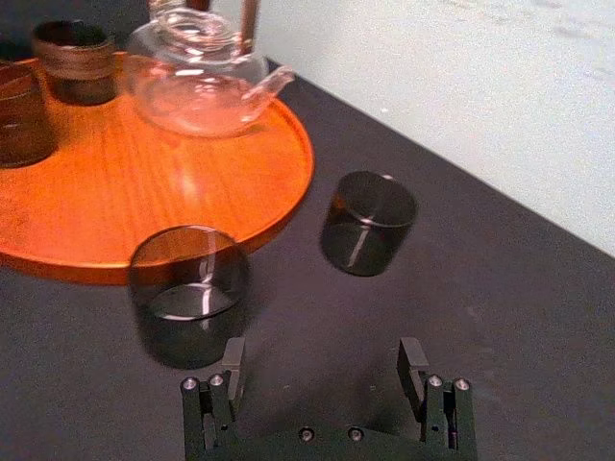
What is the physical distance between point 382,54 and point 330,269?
31.4 centimetres

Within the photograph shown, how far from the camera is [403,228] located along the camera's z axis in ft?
0.883

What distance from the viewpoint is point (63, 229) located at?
0.891 feet

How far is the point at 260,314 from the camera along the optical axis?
0.263 m

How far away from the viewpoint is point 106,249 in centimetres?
26.8

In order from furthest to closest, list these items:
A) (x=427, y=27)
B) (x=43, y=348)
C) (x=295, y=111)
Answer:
(x=295, y=111) → (x=427, y=27) → (x=43, y=348)

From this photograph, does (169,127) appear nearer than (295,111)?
Yes

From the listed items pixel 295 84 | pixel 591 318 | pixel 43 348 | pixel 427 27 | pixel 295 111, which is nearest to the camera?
pixel 43 348

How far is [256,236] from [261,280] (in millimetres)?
34

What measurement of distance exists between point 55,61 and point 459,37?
0.406 meters

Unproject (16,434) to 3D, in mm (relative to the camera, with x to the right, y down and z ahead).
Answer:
(-144, 98, 185)

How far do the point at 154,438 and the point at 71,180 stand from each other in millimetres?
221

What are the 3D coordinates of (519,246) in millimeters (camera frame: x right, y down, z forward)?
(213, 10, 382)

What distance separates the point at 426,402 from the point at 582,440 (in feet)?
0.591

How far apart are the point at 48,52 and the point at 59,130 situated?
2.71 inches

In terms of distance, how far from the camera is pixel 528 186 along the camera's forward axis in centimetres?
43.6

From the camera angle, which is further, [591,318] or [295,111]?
[295,111]

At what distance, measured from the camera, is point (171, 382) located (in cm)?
21.8

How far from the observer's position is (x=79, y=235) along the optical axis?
27.1cm

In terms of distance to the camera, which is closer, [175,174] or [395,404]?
[395,404]

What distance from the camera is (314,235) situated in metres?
0.329

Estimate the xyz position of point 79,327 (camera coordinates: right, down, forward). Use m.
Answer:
(-0.140, 0.056, 0.228)

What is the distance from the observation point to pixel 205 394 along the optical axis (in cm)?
15.0
